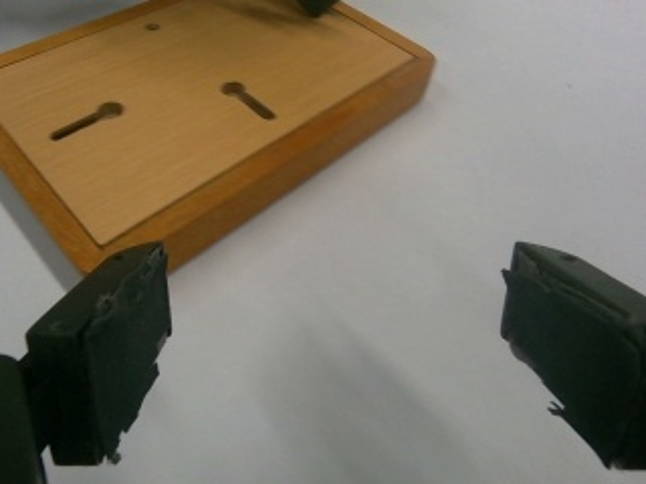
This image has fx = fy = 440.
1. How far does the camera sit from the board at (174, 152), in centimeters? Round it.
15
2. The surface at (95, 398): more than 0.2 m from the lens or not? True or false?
false
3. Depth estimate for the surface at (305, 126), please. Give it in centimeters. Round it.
17
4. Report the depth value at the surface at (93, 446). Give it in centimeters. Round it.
6
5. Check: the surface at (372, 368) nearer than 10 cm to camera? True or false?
false
